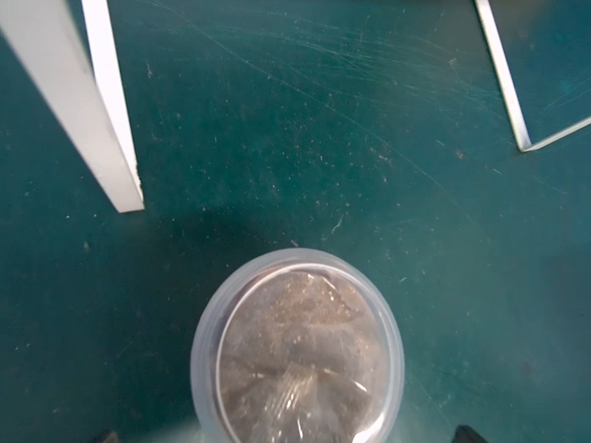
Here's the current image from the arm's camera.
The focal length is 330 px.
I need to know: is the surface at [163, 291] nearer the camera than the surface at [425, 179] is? Yes
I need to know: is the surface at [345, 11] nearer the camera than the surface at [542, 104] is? Yes
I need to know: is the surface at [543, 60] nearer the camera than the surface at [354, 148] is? No
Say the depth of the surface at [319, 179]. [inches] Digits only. 7.8
